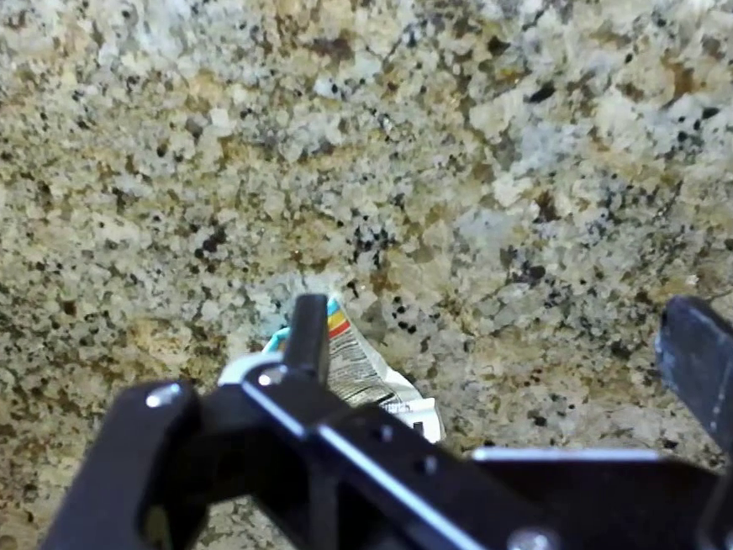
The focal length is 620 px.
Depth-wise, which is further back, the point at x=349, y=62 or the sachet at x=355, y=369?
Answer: the sachet at x=355, y=369
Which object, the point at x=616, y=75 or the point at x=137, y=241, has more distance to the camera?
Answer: the point at x=137, y=241
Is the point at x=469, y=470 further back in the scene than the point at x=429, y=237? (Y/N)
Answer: N
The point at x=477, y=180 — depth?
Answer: 11.6 inches
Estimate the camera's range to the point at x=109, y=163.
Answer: 12.5 inches
